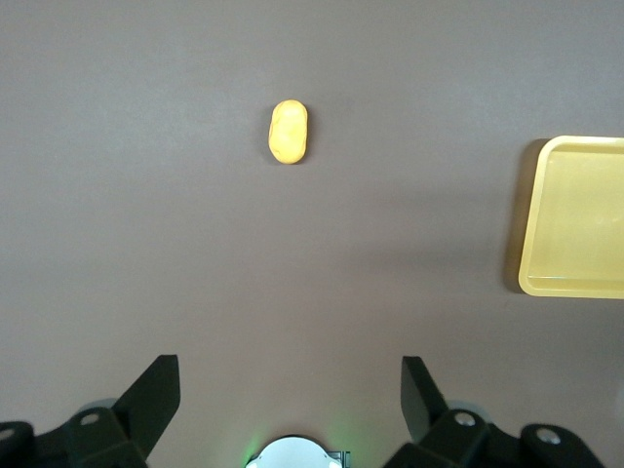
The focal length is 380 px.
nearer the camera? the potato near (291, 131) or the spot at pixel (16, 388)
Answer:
The potato near (291, 131)
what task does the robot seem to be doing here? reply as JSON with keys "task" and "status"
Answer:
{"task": "probably picking up the small yellow object, perhaps to put it in the tray", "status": "object not yet grasped"}
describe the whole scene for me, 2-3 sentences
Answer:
A wrist camera looks down on a plain grey surface, with two black gripper fingers at the bottom and a white rounded part between them. A small, smooth yellow object lies on its own near the top. A pale yellow tray sits at the right, partly cut off by the frame.
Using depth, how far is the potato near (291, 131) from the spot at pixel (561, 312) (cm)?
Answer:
56 cm
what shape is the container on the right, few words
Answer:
Rectangular with rounded corners
